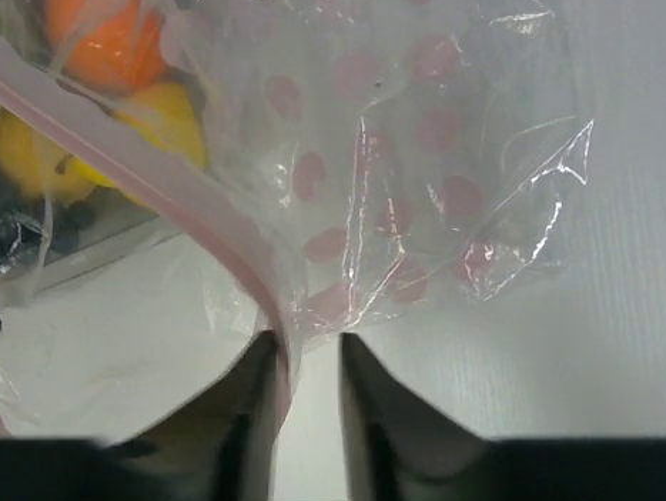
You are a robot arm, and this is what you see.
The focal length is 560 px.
> Do you think the spot at (177, 466) or the spot at (104, 19) is closer to the camera? Answer in a sentence.
Of the spot at (177, 466) and the spot at (104, 19), the camera is closer to the spot at (177, 466).
> I need to know: is the spot at (546, 371) over 70 centimetres from the camera?
no
> How far away does the spot at (438, 57) sit from the point where this was shot in centimeters? Answer in a sentence.
From where the picture was taken, the spot at (438, 57) is about 32.5 centimetres away.
> Tell me how far into the scene the spot at (447, 67) sits, measured from the camera. (in centimeters) Answer in a sentence.
In camera coordinates, the spot at (447, 67) has a depth of 32.5 centimetres.
> How far back from the lens is the spot at (324, 97) in centimeters? Answer in a sentence.
Measured from the camera, the spot at (324, 97) is 32.9 centimetres away.
> What is the true 3D distance from the spot at (324, 97) to the spot at (104, 19) in centimeters? Answer in a sentence.
The direct distance between the spot at (324, 97) and the spot at (104, 19) works out to 12.4 centimetres.
> How far away from the viewer does the spot at (398, 284) sit in centimeters? Answer in a sentence.
From the lens, the spot at (398, 284) is about 34.6 centimetres away.
